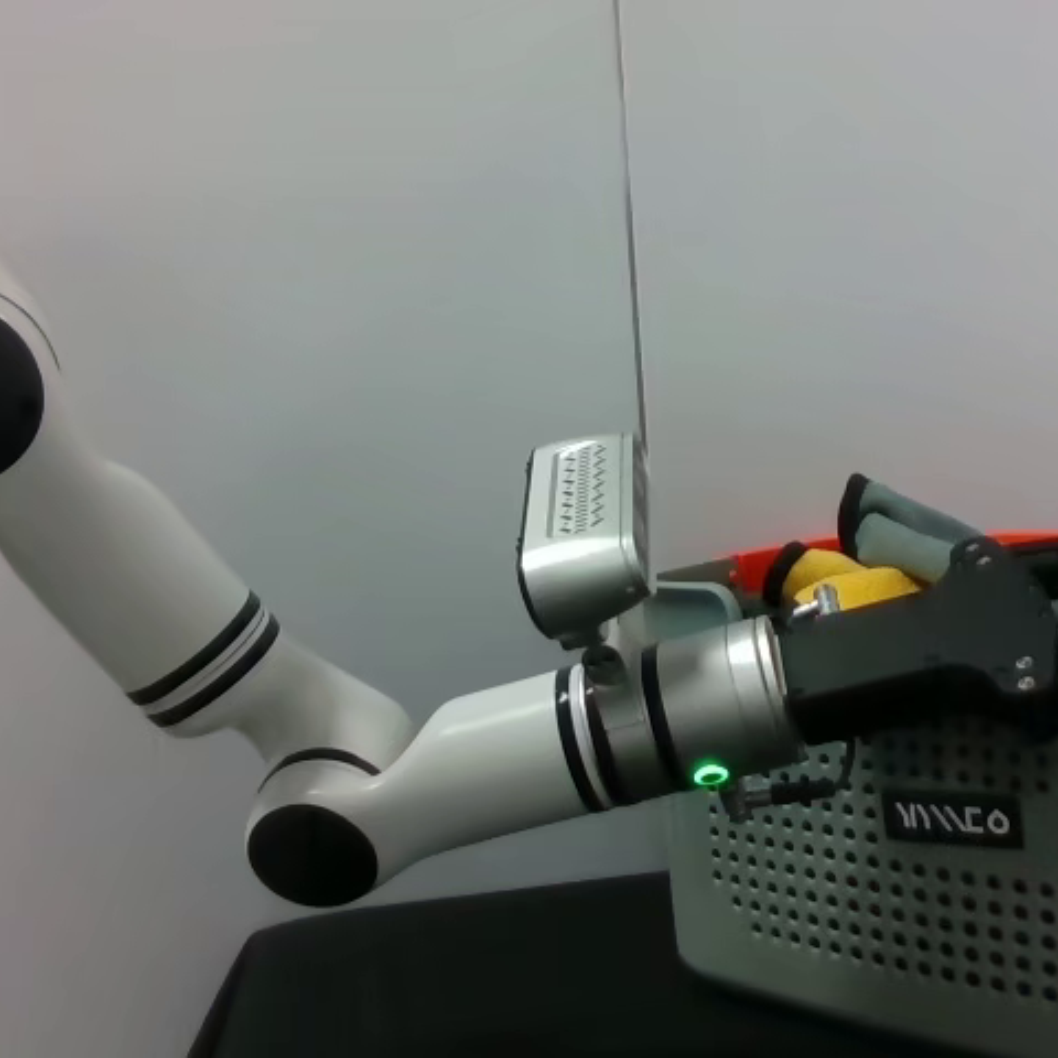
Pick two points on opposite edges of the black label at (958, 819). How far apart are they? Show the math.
True size ≈ 5.4 cm
Edge pixels: (885, 815), (1022, 823)
Size in the image = √((1022 − 885)² + (823 − 815)²) = 137 px
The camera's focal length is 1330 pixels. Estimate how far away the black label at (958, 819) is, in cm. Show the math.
Depth = focal length × true size / size in the image = 1330 × 5.4 / 137 = 52.4 cm
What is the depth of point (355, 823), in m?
0.489
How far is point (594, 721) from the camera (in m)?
0.479
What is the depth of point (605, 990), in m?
0.638
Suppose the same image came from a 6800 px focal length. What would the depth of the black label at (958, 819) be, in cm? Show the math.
Depth = focal length × true size / size in the image = 6800 × 5.4 / 137 = 268.0 cm
